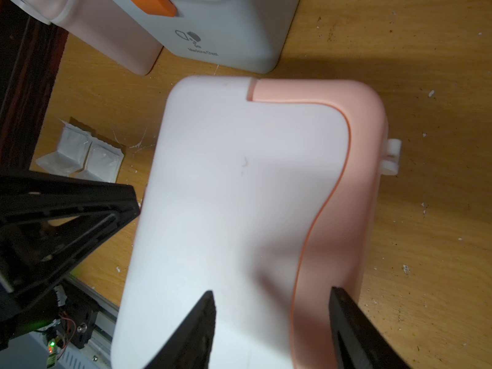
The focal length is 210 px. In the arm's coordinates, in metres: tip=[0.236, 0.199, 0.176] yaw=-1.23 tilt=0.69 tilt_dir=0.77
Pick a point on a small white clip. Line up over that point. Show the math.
Small white clip: pixel (392, 156)
Where the gripper would land: (278, 291)
Gap right in the image ≈ 0.060 m
Gap up in the image ≈ 0.067 m
Image right, in the arm's axes = (cos(yaw), sin(yaw)) = (cos(-1.23), sin(-1.23)) = (0.334, -0.942)
Image up, in the arm's axes = (-sin(yaw), cos(yaw)) = (0.942, 0.334)
Move = gap right × image right + gap up × image up = 0.060 × (0.334, -0.942) + 0.067 × (0.942, 0.334) = (0.083, -0.034) m
Goal = tip + move = (0.236, 0.199) + (0.083, -0.034) = (0.319, 0.165) m
Distance to move = √(0.083² + (-0.034)²) = 0.090 m
Lined up before the move (within 0.02 m)? 0.090 ≥ 0.02, so no
